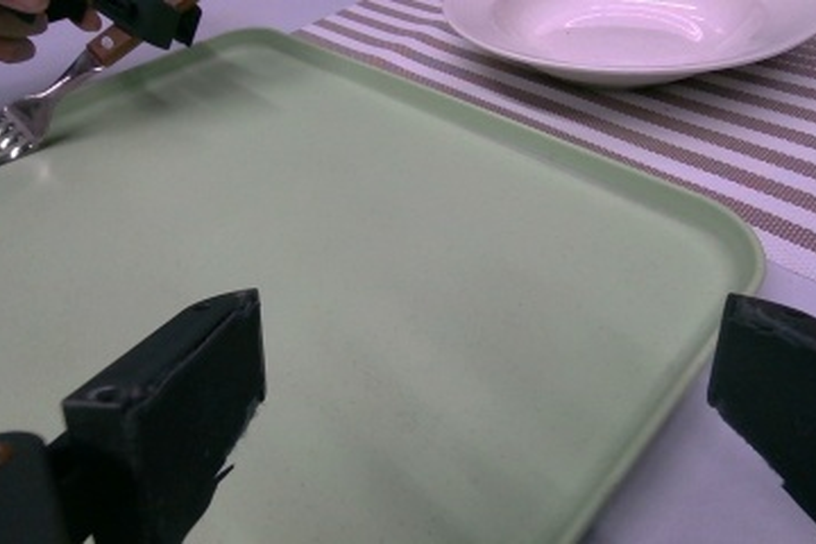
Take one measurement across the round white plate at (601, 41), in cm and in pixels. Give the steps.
True span ~ 15.0 cm
Opposite edges: (472, 43), (801, 43)
Span in pixels = 801 - 472 = 329 px
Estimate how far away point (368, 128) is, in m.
0.27
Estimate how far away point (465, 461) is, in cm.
13.9
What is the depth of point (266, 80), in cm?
32.3
